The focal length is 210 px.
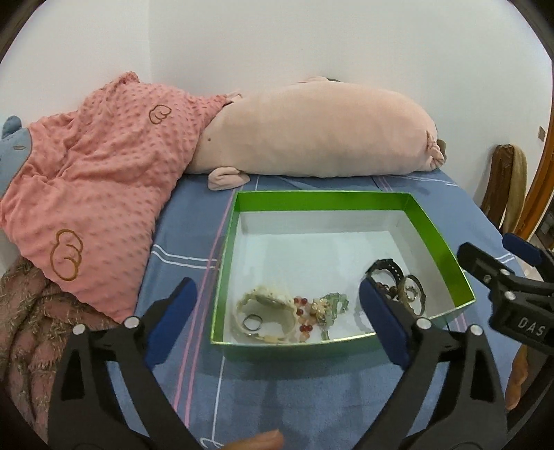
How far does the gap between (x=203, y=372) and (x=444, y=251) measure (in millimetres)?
321

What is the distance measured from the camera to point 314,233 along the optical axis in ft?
1.078

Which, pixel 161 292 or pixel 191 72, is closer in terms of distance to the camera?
pixel 161 292

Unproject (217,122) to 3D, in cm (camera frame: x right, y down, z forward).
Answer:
(-13.4, -22.1, 42.9)

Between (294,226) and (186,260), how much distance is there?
0.559 feet

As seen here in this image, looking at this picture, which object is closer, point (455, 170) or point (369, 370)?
point (369, 370)

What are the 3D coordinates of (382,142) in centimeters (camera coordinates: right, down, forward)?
(22.2, -16.5, 39.0)

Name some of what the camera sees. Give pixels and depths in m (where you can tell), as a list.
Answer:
- cream bracelet (267,313)
- pink plush pillow (312,131): 0.390 m
- coral dotted blanket (89,180)
- green box (434,243): 0.234 m

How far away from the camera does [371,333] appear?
0.139 meters

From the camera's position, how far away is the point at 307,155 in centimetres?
40.3

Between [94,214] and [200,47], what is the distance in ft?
1.845

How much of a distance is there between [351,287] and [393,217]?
149mm

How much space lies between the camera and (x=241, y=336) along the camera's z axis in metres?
0.204

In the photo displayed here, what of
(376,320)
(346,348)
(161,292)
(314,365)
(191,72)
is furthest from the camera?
(191,72)

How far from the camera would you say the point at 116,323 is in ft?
0.603

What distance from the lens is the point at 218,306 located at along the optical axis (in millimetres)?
168

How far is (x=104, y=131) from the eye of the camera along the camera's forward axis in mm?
269

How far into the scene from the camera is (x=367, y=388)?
0.507ft
